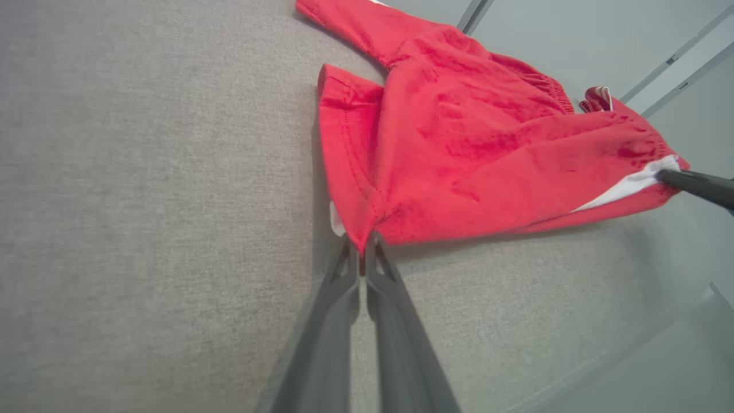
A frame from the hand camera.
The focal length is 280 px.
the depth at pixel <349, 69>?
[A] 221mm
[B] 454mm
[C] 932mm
[A] 221mm
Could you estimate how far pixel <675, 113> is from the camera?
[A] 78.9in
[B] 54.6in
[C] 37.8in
[C] 37.8in
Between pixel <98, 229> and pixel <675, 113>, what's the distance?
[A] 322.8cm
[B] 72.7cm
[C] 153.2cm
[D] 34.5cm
[C] 153.2cm
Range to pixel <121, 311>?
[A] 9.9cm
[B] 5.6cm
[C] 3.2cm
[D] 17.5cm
[A] 9.9cm
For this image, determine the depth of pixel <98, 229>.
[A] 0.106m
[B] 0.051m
[A] 0.106m
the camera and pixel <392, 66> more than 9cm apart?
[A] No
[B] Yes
[B] Yes
